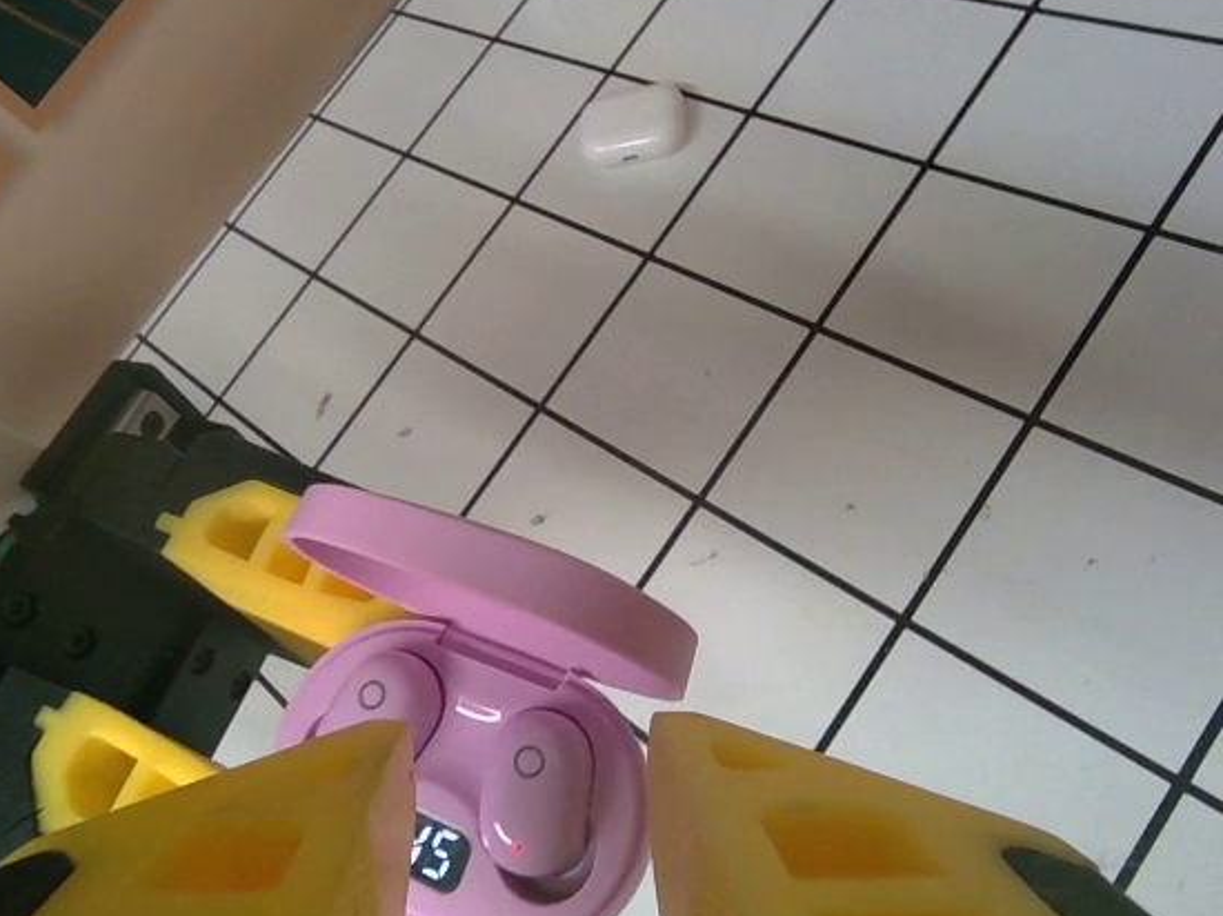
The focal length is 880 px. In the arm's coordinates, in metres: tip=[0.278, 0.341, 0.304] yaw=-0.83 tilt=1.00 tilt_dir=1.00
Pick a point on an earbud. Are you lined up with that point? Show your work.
Earbud: at (534, 819)
Going straight down, the gripper lands at: (603, 787)
Error right in the image ≈ -0.008 m
Error up in the image ≈ -0.004 m
Image right, in the arm's axes = (cos(yaw), sin(yaw)) = (cos(-0.83), sin(-0.83)) = (0.675, -0.738)
Image up, in the arm's axes = (-sin(yaw), cos(yaw)) = (0.738, 0.675)
Move = error right × image right + error up × image up = -0.008 × (0.675, -0.738) + (-0.004) × (0.738, 0.675) = (-0.008, 0.003) m
New position = tip + move = (0.278, 0.341) + (-0.008, 0.003) = (0.270, 0.344) m
Distance to move = √((-0.008)² + 0.003²) = 0.009 m
Lined up (within 0.02 m)? 0.009 < 0.02, so yes
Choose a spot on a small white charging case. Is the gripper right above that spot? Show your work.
Small white charging case: at (641, 123)
Going straight down, the gripper lands at: (603, 787)
Error right in the image ≈ -0.028 m (as if seen from straight overhead; perspective puts the point's pixel right of the landing spot)
Error up in the image ≈ 0.366 m
Image right, in the arm's axes = (cos(yaw), sin(yaw)) = (cos(-0.83), sin(-0.83)) = (0.675, -0.738)
Image up, in the arm's axes = (-sin(yaw), cos(yaw)) = (0.738, 0.675)
Move = error right × image right + error up × image up = -0.028 × (0.675, -0.738) + 0.366 × (0.738, 0.675) = (0.251, 0.268) m
New position = tip + move = (0.278, 0.341) + (0.251, 0.268) = (0.529, 0.609) m
Distance to move = √(0.251² + 0.268²) = 0.367 m
Lined up (within 0.02 m)? 0.367 ≥ 0.02, so no
